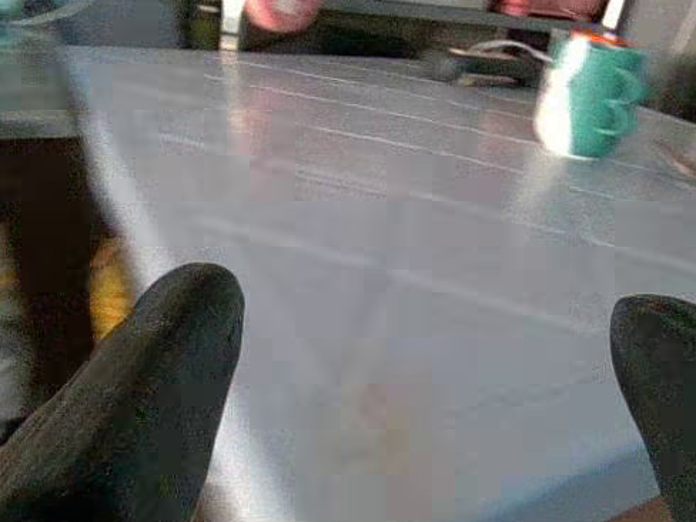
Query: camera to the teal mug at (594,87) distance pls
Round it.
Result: 19 inches
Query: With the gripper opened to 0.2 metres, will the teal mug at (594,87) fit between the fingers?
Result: Yes
